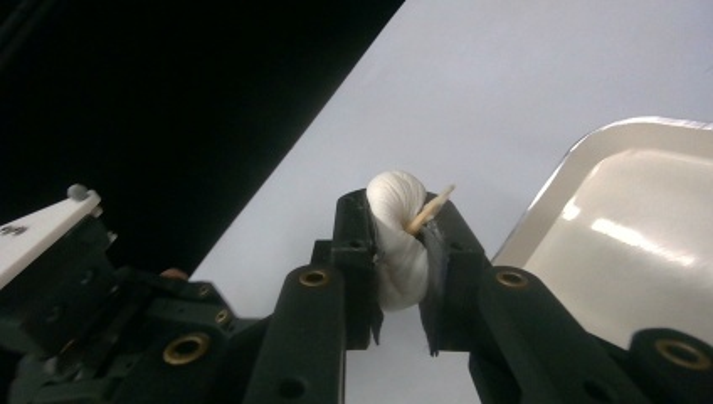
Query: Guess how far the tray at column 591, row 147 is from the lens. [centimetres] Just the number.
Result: 20.4
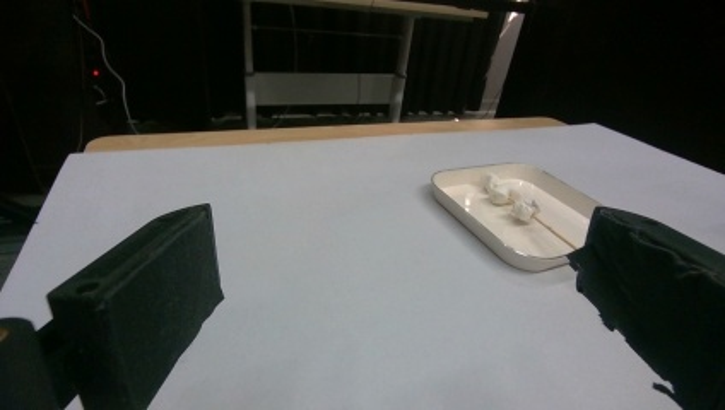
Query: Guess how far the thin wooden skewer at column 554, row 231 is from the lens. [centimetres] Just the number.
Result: 34.2
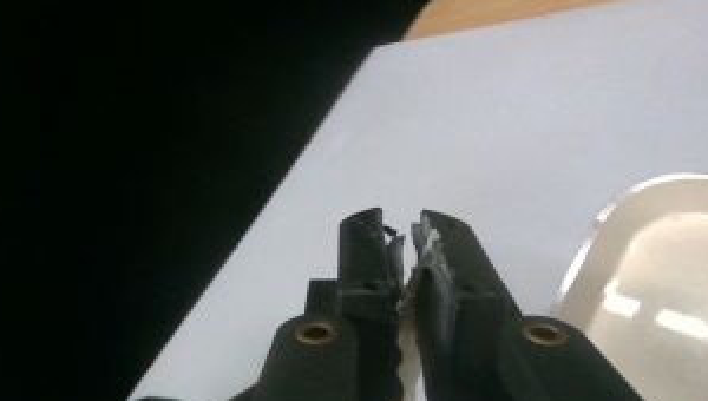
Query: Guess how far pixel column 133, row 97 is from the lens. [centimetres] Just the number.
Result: 74.3
